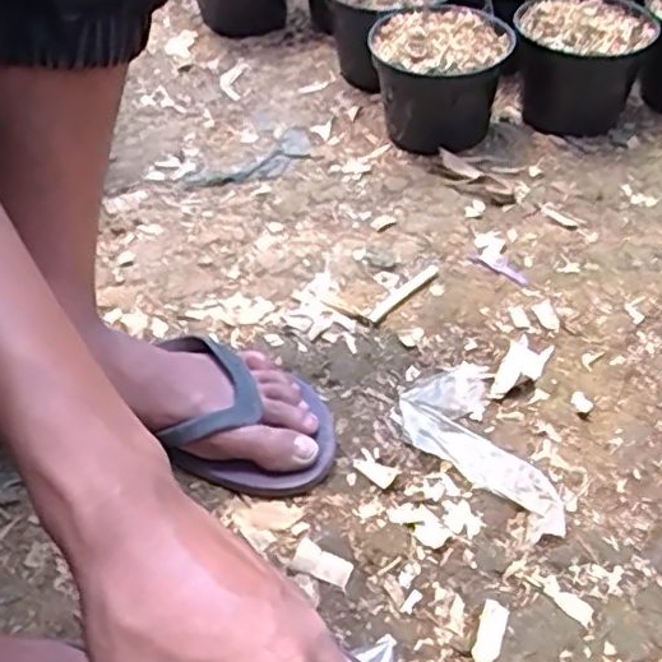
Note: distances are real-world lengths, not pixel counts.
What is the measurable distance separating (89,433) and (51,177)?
23.3 centimetres

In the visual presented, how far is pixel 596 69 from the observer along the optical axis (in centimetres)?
77.3

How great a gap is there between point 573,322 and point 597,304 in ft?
0.11

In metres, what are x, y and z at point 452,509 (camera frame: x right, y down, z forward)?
(0.088, 0.130, 0.523)

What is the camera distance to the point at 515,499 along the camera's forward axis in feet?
1.69

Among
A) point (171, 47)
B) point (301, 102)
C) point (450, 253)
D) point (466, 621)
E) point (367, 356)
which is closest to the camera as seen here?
point (466, 621)

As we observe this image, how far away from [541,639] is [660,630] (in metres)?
0.08

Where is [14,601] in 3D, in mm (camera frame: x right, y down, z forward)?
(-208, 180, 503)

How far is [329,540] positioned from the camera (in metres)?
0.52

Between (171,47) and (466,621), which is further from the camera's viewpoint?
(171,47)

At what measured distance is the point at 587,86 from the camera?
77.2 centimetres

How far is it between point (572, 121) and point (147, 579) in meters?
0.71

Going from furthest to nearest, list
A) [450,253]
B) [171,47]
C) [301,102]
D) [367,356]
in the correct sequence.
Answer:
[171,47]
[301,102]
[450,253]
[367,356]

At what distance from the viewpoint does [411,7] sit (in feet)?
2.78

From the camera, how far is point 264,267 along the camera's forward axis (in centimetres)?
70.4

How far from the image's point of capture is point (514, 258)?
2.305 feet

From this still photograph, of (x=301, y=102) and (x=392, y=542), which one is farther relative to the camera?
(x=301, y=102)

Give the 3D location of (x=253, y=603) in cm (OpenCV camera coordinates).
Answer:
(-2.9, 10.3, 27.6)

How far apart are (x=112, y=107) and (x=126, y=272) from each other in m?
0.24

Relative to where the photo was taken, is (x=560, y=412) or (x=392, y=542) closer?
(x=392, y=542)

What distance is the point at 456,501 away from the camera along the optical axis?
20.75 inches

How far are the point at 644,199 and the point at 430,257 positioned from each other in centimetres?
24.0

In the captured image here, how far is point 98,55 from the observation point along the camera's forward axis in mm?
446
